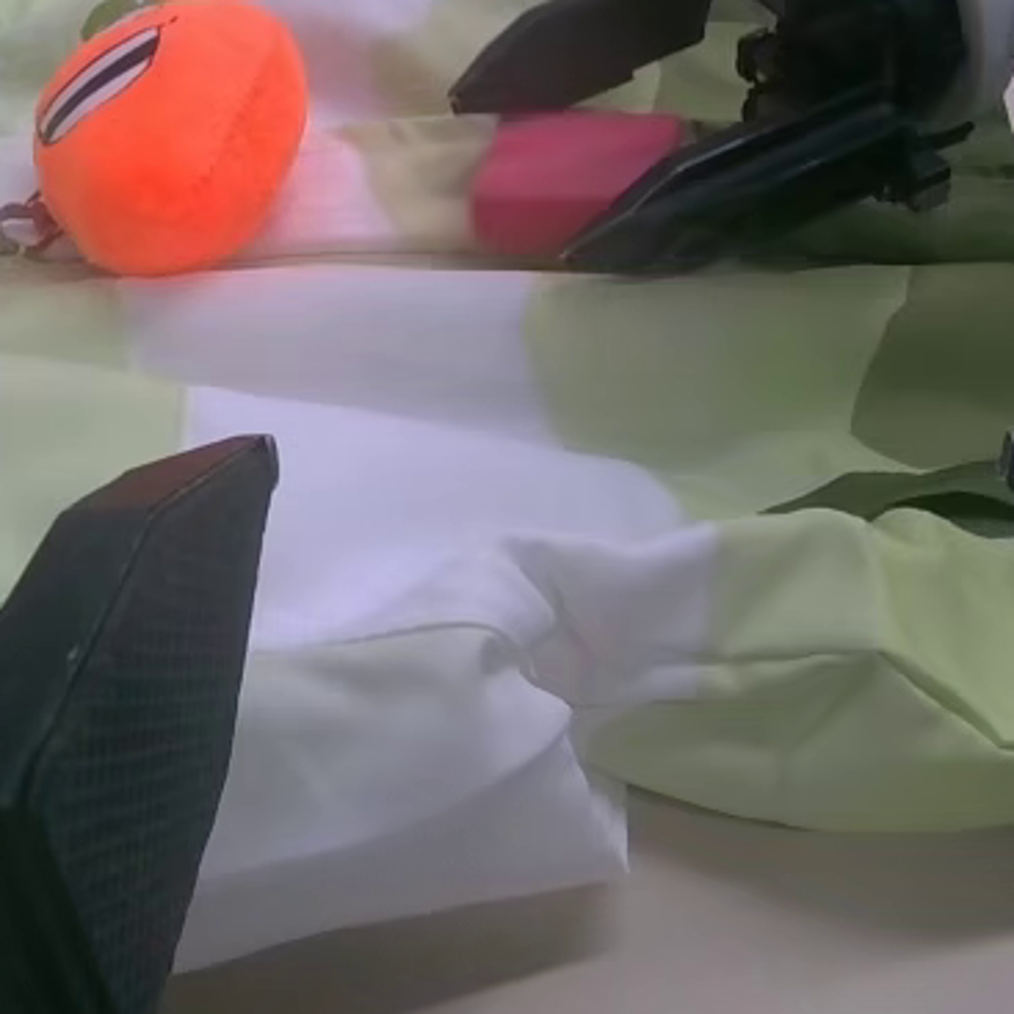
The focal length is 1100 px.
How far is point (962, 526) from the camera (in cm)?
19.4
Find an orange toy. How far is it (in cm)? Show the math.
Location: (172, 117)
Endpoints: (171, 1), (171, 272)
Size in pixels = 272 - 1 = 271 px
True size ≈ 6.2 cm
Distance = focal length × true size / size in pixels = 1100 × 6.2 / 271 = 25.2 cm
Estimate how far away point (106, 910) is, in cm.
6.4
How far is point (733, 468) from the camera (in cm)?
22.0
